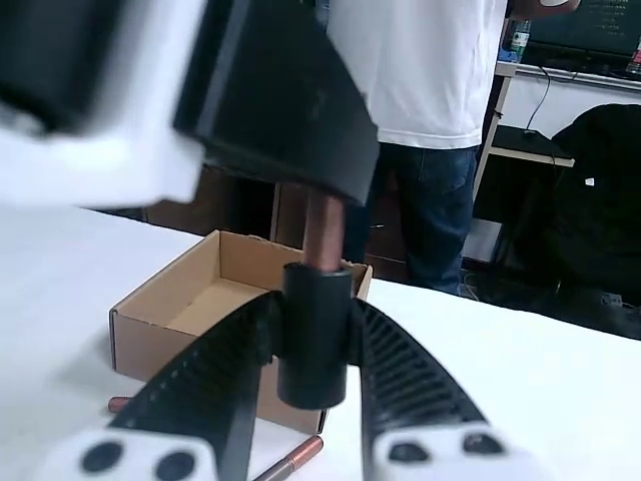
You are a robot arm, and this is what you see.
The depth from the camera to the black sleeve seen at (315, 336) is 128 millimeters.
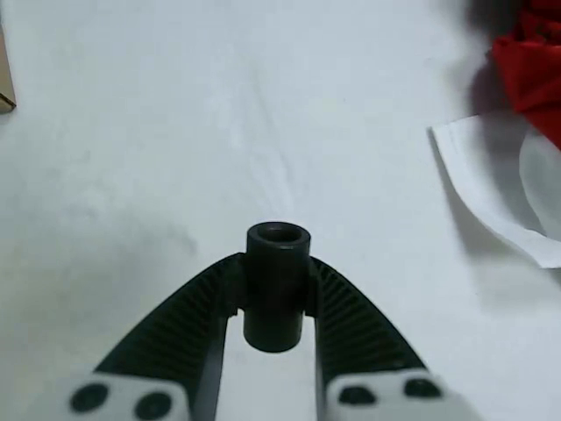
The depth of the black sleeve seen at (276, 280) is 128 millimeters.
